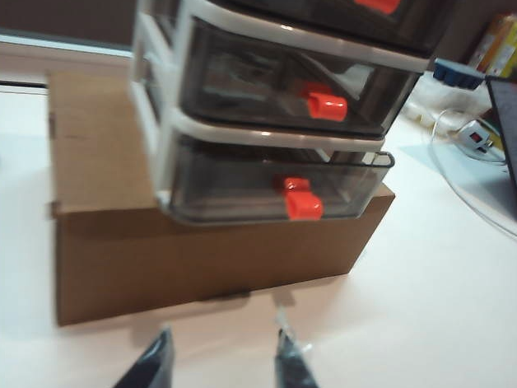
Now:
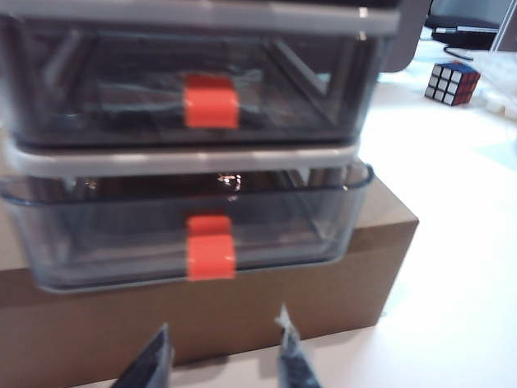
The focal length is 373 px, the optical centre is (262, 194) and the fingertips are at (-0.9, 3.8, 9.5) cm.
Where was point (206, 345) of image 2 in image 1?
[237, 282]
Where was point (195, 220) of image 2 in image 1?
[290, 180]
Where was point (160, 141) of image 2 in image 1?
[281, 124]
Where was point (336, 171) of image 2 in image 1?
[360, 155]
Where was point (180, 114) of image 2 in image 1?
[298, 106]
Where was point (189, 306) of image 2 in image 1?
[240, 250]
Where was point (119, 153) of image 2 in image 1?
[255, 129]
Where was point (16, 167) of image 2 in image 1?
[185, 130]
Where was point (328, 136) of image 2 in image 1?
[371, 132]
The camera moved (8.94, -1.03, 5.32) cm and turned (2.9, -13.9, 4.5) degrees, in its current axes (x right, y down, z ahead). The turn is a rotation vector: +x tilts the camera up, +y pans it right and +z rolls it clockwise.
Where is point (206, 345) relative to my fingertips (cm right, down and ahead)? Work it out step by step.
In image 1: (237, 282)
Lens distortion: small
Corrected for the turn = (237, 282) rotated by (-2.9, 13.9, -4.5) degrees = (336, 302)
Shift in x = 336 - 206 = 130 px
Pixels from centre = 336 - 262 = 74 px
Depth = (focal length · move right - pixels from centre · move ahead) / shift = (373 · 8.94 - 74 · 5.32) / 130 = (3334.62 - 393.68) / 130 = 2940.94 / 130 = 22.6 cm
Right of the camera = (x - centre x) · depth / focal length = (206 - 262) · 22.6 / 373 = -3.4 cm
Down from the camera = (y - centre y) · depth / focal length = (345 - 194) · 22.6 / 373 = 9.1 cm
From the fingertips = (right, down, depth) - fingertips = (-3.4, 9.1, 22.6) - (-0.9, 3.8, 9.5) = (-2.5, 5.3, 13.1) cm
Would the fingertips close on that exact spot? no
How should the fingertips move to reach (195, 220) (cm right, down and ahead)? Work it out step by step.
In image 1: (290, 180)
Lens distortion: small
Corrected for the turn = (290, 180) rotated by (-2.9, 13.9, -4.5) degrees = (384, 193)
Shift in x = 384 - 195 = 189 px
Pixels from centre = 384 - 262 = 122 px
Depth = (focal length · move right - pixels from centre · move ahead) / shift = (373 · 8.94 - 122 · 5.32) / 189 = (3334.62 - 649.04) / 189 = 2685.58 / 189 = 14.2 cm
Right of the camera = (x - centre x) · depth / focal length = (195 - 262) · 14.2 / 373 = -2.6 cm
Down from the camera = (y - centre y) · depth / focal length = (220 - 194) · 14.2 / 373 = 1.0 cm
From the fingertips = (right, down, depth) - fingertips = (-2.6, 1.0, 14.2) - (-0.9, 3.8, 9.5) = (-1.7, -2.8, 4.7) cm
Would the fingertips close on that exact spot? no
